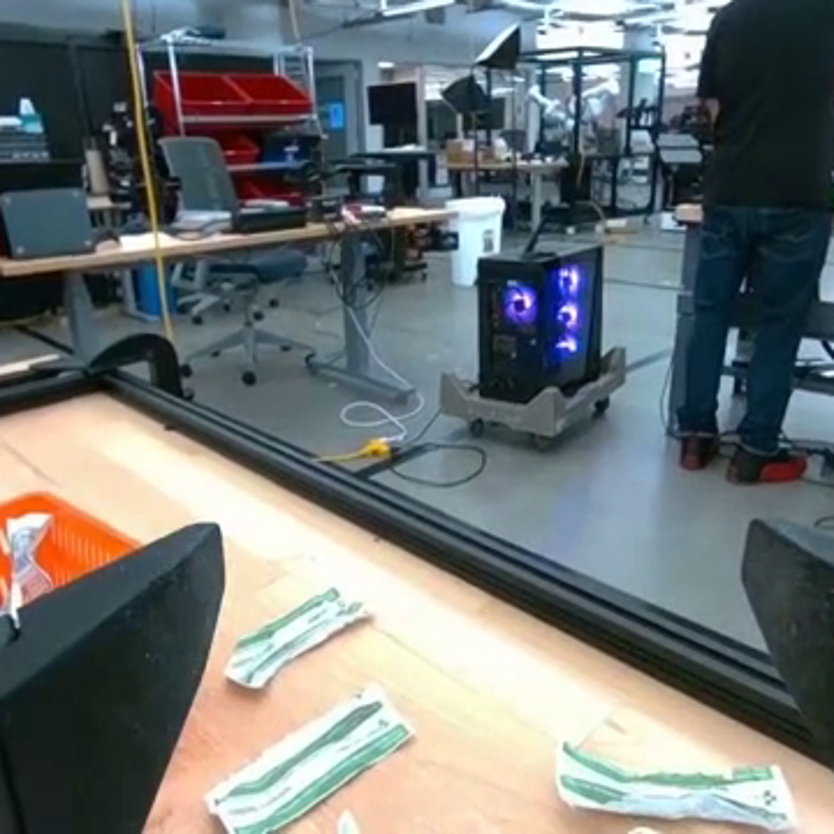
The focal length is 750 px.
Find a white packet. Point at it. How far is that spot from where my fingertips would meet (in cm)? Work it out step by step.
Where the fingertips would meet: pixel (478, 547), depth ≈ 10.9 cm
White packet: pixel (742, 798), depth ≈ 26.2 cm
Ahead = object depth - fingertip depth = 26.2 - 10.9 = 15.3 cm
Right of the fingertips ≈ 10.8 cm
Down from the fingertips ≈ 11.5 cm
Total distance = √(ahead² + right² + down²) = √(15.3² + 10.8² + 11.5²) = 22.0 cm
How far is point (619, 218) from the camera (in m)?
4.417
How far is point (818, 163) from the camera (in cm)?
166.6
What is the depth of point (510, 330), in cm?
234.1
